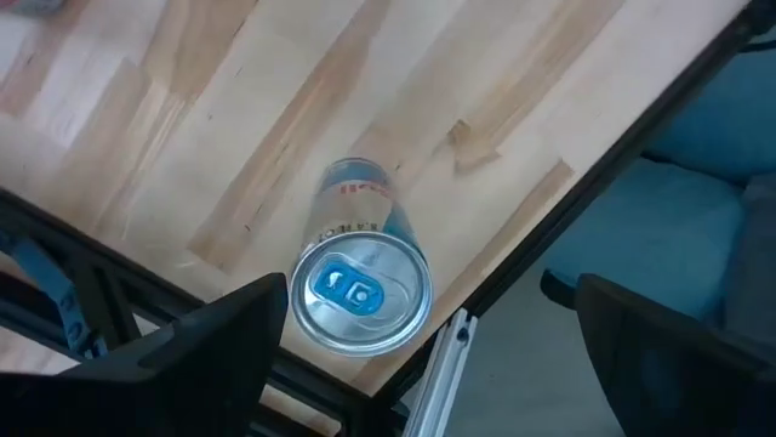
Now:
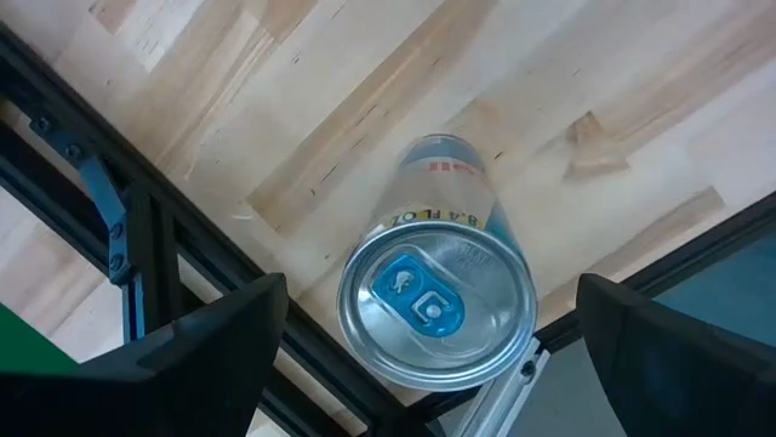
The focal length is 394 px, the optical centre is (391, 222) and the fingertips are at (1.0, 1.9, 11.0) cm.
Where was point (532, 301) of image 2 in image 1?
[428, 274]
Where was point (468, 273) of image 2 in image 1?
[380, 264]
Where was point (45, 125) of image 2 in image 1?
out of view
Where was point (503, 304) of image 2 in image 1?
[409, 280]
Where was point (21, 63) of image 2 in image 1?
out of view
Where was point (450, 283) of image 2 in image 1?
[368, 274]
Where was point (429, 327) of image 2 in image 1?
[362, 308]
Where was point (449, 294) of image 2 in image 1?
[369, 281]
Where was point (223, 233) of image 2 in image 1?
[171, 283]
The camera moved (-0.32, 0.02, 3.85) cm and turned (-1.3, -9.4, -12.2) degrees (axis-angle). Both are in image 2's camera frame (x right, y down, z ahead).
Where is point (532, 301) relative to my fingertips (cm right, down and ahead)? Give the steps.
In image 1: (428, 274)
Lens distortion: small
With the camera's turn undone = (428, 274) rotated by (1.3, 9.4, 12.2) degrees = (483, 280)
Shift in x = 483 - 532 = -49 px
Pixels from centre = 483 - 391 = 92 px
Depth = (focal length × move right - pixels from centre × move ahead) / shift = (394 × (-0.32) - 92 × 3.85) / (-49) = (-126.08 - 354.2) / (-49) = -480.28 / (-49) = 9.8 cm
Right of the camera = (x - centre x) × depth / focal length = (532 - 391) × 9.8 / 394 = 3.5 cm
Down from the camera = (y - centre y) × depth / focal length = (301 - 222) × 9.8 / 394 = 2.0 cm
Offset = (right, down, depth) - fingertips = (3.5, 2.0, 9.8) - (1.0, 1.9, 11.0) = (2.5, 0.1, -1.2) cm
Would closing now pinch that exact spot? maybe
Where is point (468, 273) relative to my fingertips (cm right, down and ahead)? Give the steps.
In image 1: (380, 264)
Lens distortion: small
With the camera's turn undone = (380, 264) rotated by (1.3, 9.4, 12.2) degrees = (437, 259)
Shift in x = 437 - 468 = -31 px
Pixels from centre = 437 - 391 = 46 px
Depth = (focal length × move right - pixels from centre × move ahead) / shift = (394 × (-0.32) - 46 × 3.85) / (-31) = (-126.08 - 177.1) / (-31) = -303.18 / (-31) = 9.8 cm
Right of the camera = (x - centre x) × depth / focal length = (468 - 391) × 9.8 / 394 = 1.9 cm
Down from the camera = (y - centre y) × depth / focal length = (273 - 222) × 9.8 / 394 = 1.3 cm
Offset = (right, down, depth) - fingertips = (1.9, 1.3, 9.8) - (1.0, 1.9, 11.0) = (0.9, -0.6, -1.2) cm
Would closing now pinch that exact spot? yes
